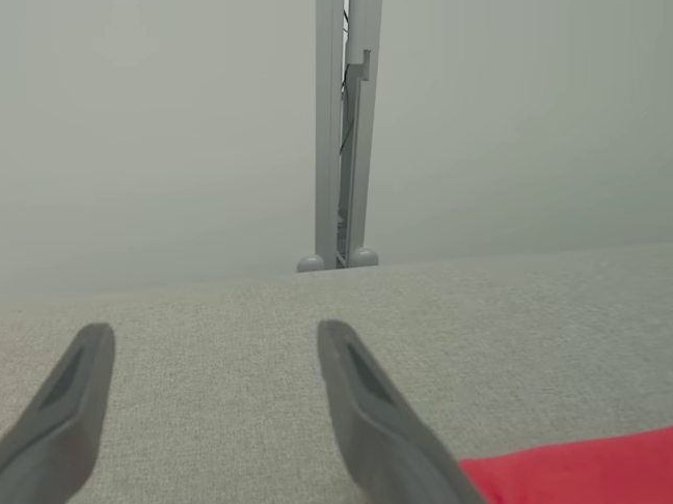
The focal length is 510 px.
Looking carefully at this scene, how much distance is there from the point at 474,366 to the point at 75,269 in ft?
1.89

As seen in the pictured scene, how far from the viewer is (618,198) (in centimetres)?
78.4

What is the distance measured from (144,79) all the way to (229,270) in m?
0.28

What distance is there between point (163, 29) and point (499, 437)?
21.24 inches

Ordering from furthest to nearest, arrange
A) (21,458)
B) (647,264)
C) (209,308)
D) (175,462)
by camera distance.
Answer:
(647,264) > (209,308) > (175,462) > (21,458)

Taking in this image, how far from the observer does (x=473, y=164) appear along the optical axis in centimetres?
72.6

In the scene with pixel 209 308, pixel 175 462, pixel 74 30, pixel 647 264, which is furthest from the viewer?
pixel 74 30

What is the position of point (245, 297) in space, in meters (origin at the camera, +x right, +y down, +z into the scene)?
(-0.071, 0.036, 0.395)

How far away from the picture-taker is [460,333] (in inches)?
13.70

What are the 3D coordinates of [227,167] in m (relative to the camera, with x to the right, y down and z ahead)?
(-0.140, -0.110, 0.655)

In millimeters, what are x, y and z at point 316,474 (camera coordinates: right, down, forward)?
(-9, 106, 235)

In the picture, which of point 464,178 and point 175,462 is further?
point 464,178

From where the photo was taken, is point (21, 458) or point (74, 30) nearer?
point (21, 458)

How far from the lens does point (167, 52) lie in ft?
1.91

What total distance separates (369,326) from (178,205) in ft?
1.32

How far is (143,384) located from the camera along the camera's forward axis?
0.943 ft

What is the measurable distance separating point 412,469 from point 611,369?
0.28m

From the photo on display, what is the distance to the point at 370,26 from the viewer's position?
0.63 m

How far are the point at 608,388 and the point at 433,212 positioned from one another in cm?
46.6

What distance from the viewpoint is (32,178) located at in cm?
60.7

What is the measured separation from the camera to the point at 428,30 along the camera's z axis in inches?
25.25

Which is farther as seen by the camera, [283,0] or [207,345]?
[283,0]

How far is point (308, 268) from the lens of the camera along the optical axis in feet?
2.41
